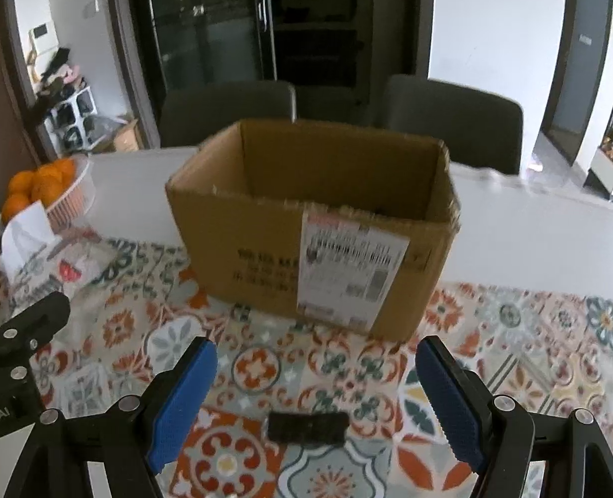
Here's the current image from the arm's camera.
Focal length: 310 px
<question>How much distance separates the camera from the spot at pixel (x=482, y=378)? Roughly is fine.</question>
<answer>approx. 25cm</answer>
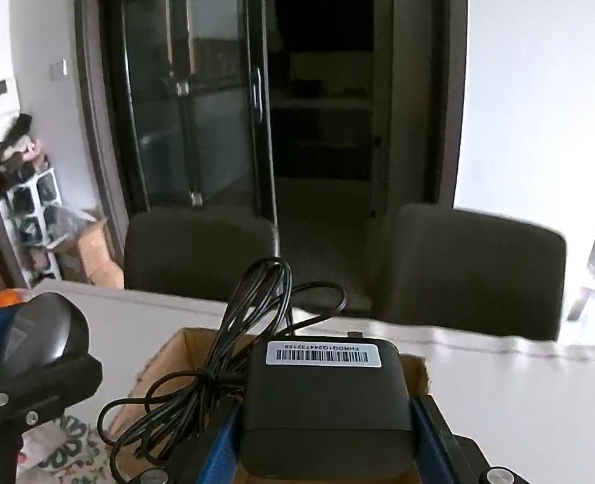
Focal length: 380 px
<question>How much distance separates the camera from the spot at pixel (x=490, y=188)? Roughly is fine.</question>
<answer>approx. 121cm</answer>
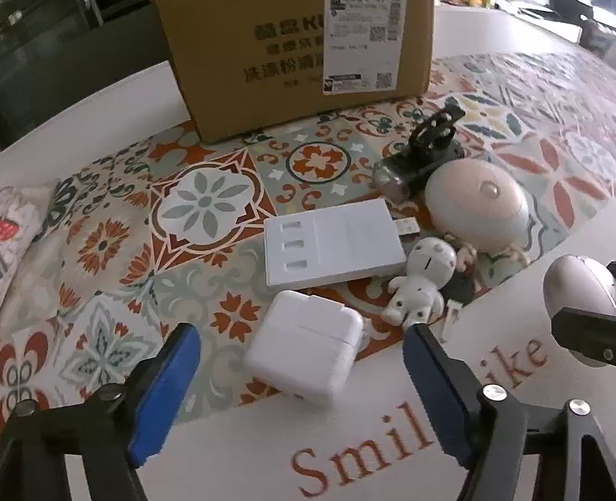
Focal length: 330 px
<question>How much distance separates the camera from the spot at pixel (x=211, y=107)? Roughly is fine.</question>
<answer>approx. 25cm</answer>
